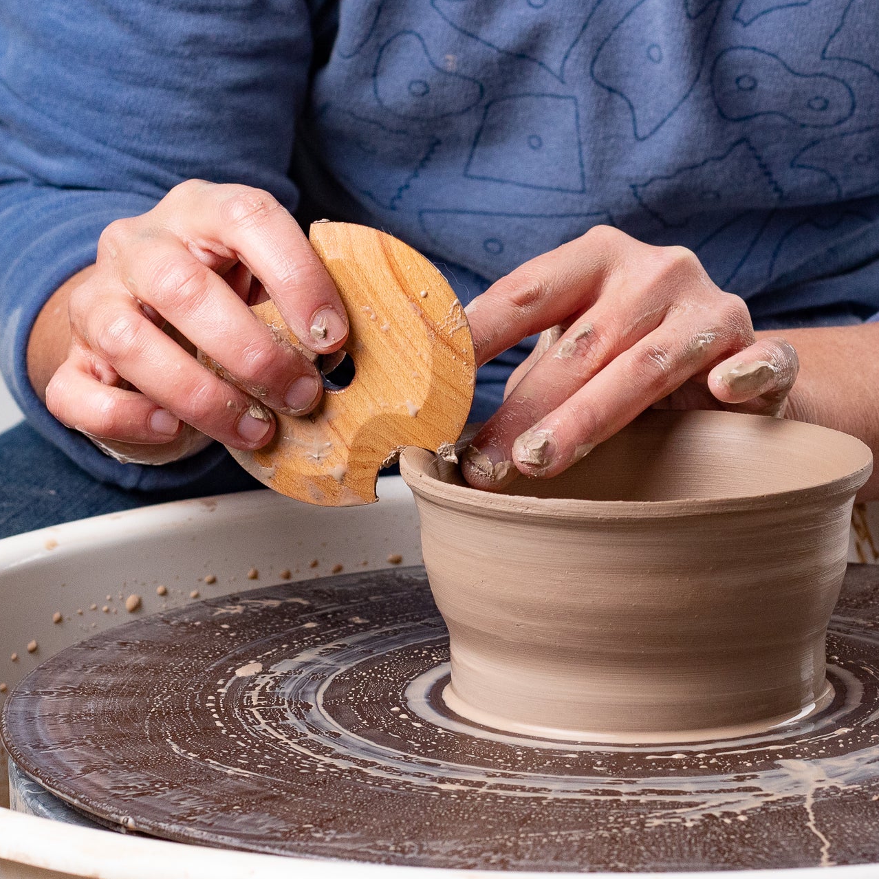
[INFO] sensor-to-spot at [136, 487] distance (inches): 32.3
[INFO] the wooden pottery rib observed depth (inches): 23.8
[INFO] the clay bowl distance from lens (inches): 21.5
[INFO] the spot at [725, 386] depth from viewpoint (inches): 24.6
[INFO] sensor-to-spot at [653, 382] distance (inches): 24.3
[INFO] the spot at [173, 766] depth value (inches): 21.4
